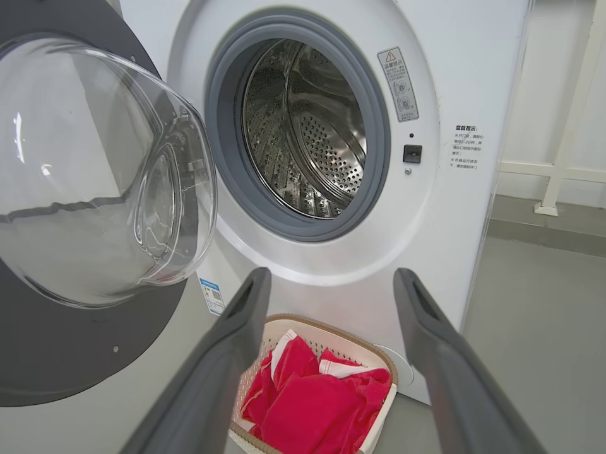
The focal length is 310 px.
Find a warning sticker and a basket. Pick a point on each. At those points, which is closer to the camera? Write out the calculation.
Warning sticker: pixel (391, 58), depth ≈ 36.8 cm
Basket: pixel (324, 338), depth ≈ 62.1 cm
Comparison: 36.8 < 62.1
Answer: warning sticker
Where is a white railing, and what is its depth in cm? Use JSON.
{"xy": [559, 172], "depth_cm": 108.1}
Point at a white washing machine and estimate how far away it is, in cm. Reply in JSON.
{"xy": [343, 158], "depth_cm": 87.6}
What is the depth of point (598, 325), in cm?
77.4
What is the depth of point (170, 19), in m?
0.478
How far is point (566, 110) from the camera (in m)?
1.075
